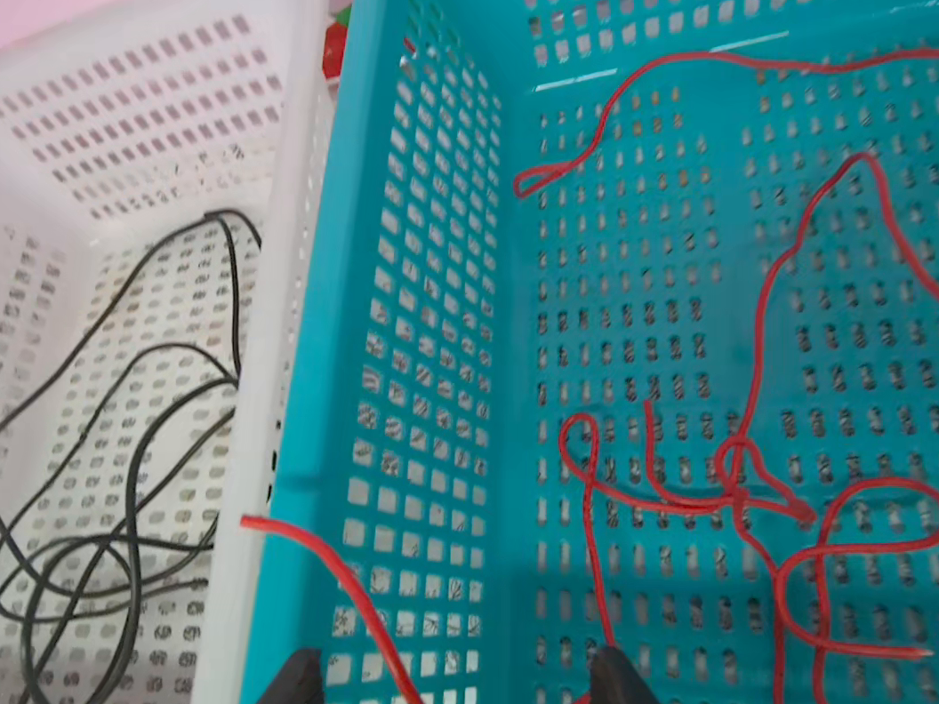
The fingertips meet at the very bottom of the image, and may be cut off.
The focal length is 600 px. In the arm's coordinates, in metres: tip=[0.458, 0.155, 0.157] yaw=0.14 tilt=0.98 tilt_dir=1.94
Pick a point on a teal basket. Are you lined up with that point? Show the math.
Teal basket: at (445, 240)
Where the gripper would land if it went straight down: (581, 684)
Offset right in the picture: about -0.031 m
Offset up in the picture: about 0.142 m
Picture right, in the arm's axes = (cos(yaw), sin(yaw)) = (cos(0.14), sin(0.14)) = (0.990, 0.140)
Picture up, in the arm's axes = (-sin(yaw), cos(yaw)) = (-0.140, 0.990)
Move = offset right * picture right + offset up * picture up = -0.031 * (0.990, 0.140) + 0.142 * (-0.140, 0.990) = (-0.051, 0.136) m
Target = tip + move = (0.458, 0.155) + (-0.051, 0.136) = (0.407, 0.291) m
Length of the move = sqrt((-0.051)^2 + 0.136^2) = 0.145 m
Lined up (within 0.02 m)? 0.145 >= 0.02, so no
